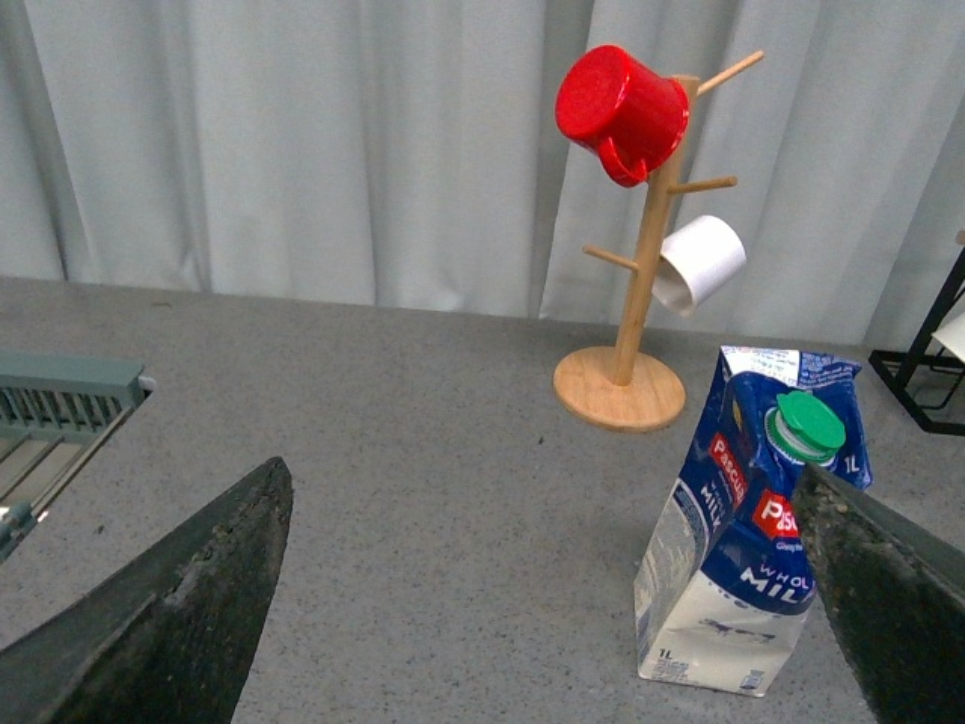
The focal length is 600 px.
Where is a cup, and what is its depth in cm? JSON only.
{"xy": [628, 113], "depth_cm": 39.9}
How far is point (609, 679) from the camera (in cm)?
35.9
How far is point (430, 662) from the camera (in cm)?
36.1
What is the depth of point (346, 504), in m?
0.462
